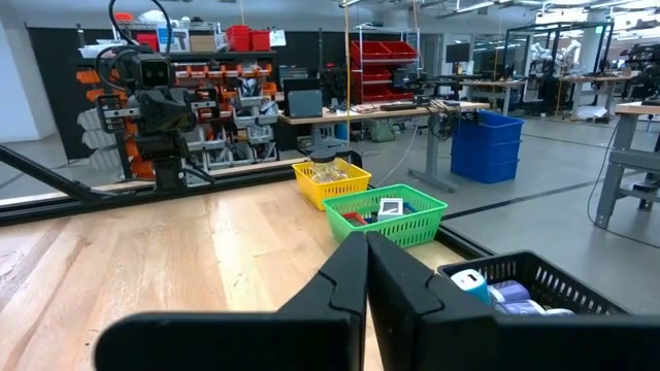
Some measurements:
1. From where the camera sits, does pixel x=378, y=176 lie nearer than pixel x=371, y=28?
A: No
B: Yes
B
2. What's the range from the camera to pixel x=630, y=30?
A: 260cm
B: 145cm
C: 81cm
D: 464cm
D
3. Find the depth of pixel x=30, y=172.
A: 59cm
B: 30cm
A
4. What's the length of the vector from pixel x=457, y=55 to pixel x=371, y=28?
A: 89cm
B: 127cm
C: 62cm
B
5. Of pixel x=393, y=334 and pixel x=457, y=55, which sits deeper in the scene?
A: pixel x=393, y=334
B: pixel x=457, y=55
B
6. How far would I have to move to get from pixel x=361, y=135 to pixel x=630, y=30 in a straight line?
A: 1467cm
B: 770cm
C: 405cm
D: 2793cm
C
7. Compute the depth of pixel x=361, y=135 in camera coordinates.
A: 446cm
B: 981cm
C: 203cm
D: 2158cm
A
